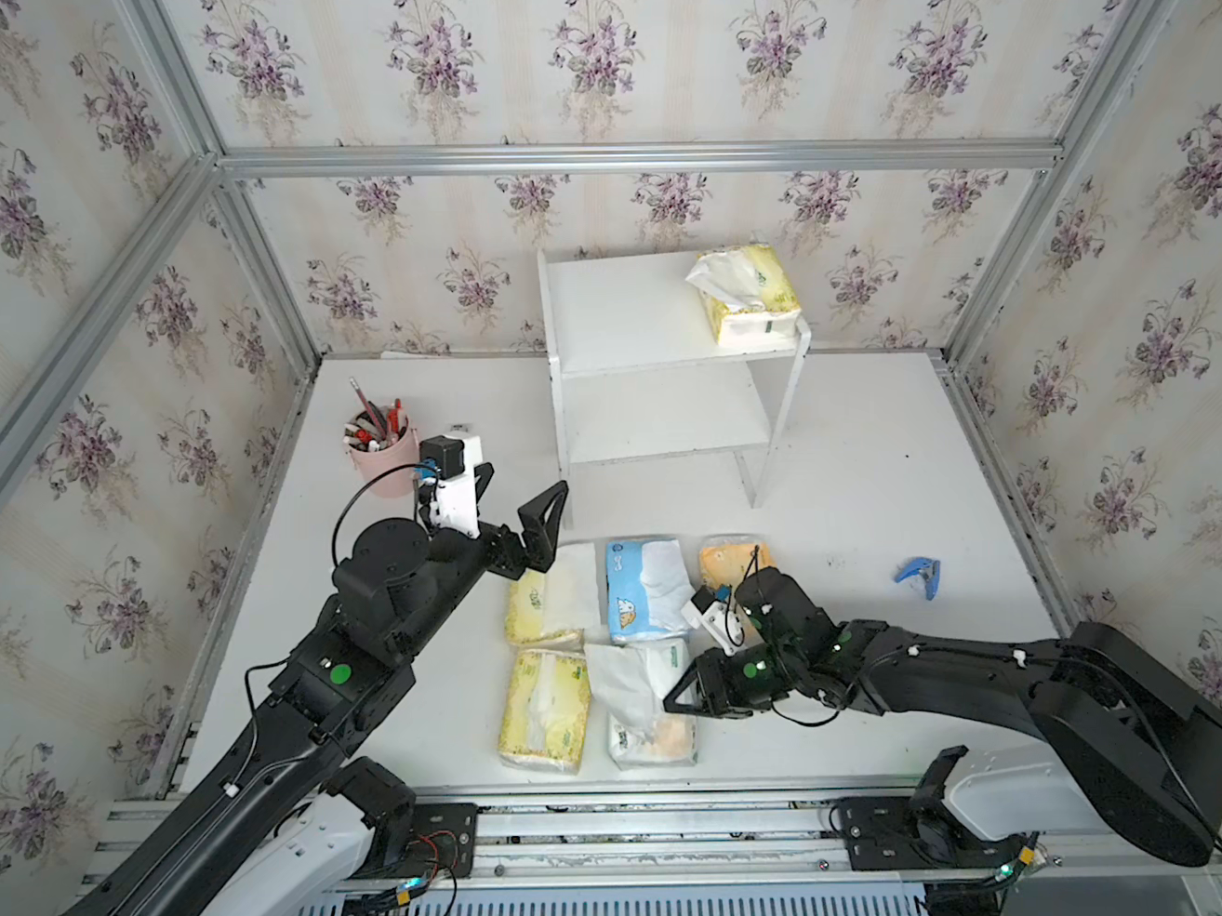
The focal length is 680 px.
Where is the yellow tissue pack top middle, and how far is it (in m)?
(547, 710), 0.790 m
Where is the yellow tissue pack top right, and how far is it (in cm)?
(748, 296), 76.9 cm
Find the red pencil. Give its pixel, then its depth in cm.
(377, 417), 99.6 cm
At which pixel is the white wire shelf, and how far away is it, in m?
(640, 374), 0.762 m
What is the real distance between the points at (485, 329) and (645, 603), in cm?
59.7
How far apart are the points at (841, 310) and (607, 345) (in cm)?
62.3
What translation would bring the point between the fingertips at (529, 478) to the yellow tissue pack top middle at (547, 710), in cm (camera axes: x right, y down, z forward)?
0.9, 27.8, 9.6
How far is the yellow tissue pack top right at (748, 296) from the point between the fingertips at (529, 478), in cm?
32.0
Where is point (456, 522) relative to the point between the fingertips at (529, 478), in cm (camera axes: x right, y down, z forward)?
-5.6, 3.2, -8.4
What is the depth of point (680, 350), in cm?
77.4
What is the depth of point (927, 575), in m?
0.943
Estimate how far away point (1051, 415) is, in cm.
103.9
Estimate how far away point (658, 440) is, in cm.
89.9
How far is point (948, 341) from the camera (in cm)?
125.4
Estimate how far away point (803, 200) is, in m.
1.056
